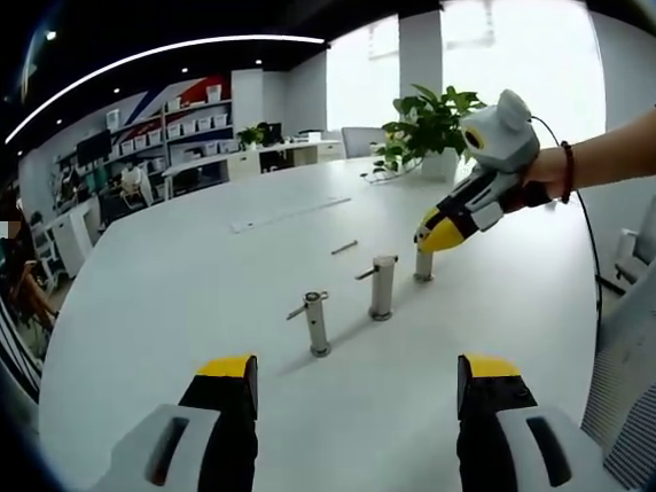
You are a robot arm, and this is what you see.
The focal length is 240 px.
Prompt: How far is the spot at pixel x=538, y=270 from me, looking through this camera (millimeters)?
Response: 271 millimeters

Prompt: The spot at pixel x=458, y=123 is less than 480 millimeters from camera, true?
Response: nope

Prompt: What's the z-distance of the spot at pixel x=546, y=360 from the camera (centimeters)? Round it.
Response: 14 centimeters

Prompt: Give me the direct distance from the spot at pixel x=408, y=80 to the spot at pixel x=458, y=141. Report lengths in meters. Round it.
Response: 2.50 meters

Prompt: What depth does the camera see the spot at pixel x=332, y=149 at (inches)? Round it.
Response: 130 inches

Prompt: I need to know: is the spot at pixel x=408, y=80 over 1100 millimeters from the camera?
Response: yep

